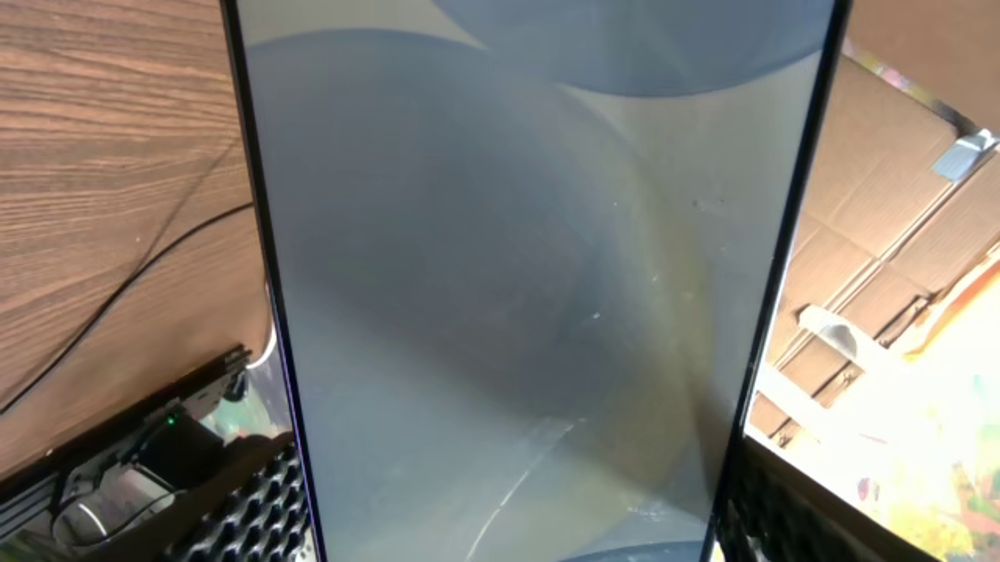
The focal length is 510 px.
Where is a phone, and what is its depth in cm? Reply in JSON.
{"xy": [528, 158], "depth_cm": 6.6}
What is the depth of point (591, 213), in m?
0.07
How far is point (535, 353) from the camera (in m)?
0.08
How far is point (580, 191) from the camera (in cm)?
6.7
